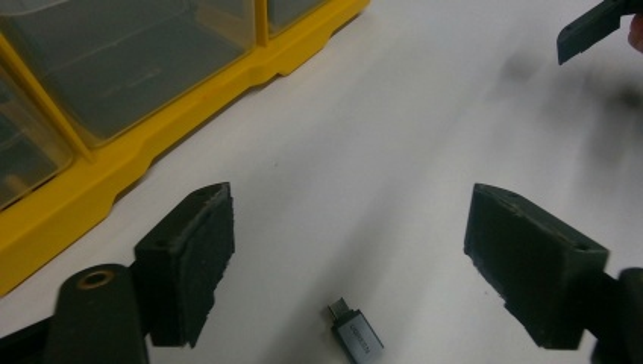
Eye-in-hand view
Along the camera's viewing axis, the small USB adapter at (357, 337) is 5.4 in out.
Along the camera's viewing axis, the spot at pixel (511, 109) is 9.6 in out.
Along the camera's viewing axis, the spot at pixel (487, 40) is 11.6 in out.
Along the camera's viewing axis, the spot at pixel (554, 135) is 9.1 in out.
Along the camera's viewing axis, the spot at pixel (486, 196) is 3.4 in out.
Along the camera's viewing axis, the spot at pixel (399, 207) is 7.3 in out.
